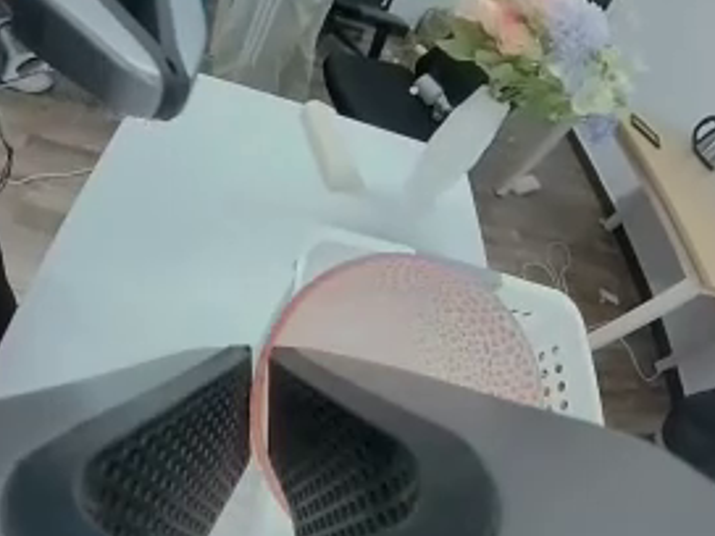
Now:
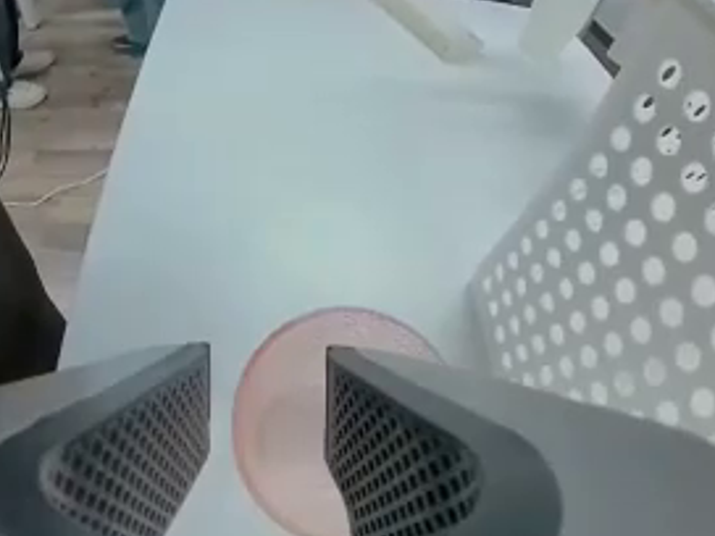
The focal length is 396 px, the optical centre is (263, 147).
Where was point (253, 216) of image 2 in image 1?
[143, 271]
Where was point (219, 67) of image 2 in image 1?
[161, 157]
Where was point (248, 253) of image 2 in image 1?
[132, 292]
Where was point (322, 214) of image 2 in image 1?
[184, 280]
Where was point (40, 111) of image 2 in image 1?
[42, 99]
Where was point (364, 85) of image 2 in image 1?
[255, 196]
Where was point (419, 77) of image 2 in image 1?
[300, 197]
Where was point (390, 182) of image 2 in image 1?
[237, 271]
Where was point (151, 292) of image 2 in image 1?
[72, 299]
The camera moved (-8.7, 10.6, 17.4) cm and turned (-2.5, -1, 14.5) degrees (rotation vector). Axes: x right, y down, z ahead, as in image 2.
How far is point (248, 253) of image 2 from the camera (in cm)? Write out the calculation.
In image 1: (132, 292)
Lens distortion: too large to triangulate
Depth by eye ≈ 26.1 cm
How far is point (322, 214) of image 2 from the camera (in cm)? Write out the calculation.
In image 1: (184, 280)
Lens distortion: small
With the camera's turn undone = (184, 280) rotated by (2.5, 1, -14.5) degrees = (225, 275)
Shift in x = 225 - 322 = -97 px
Pixels from centre = 225 - 263 = -38 px
Depth = (focal length · move right - pixels from centre · move ahead) / shift = (396 · (-8.7) - (-38) · 17.4) / (-97) = (-3445.2 - (-661.2)) / (-97) = -2784 / (-97) = 28.7 cm
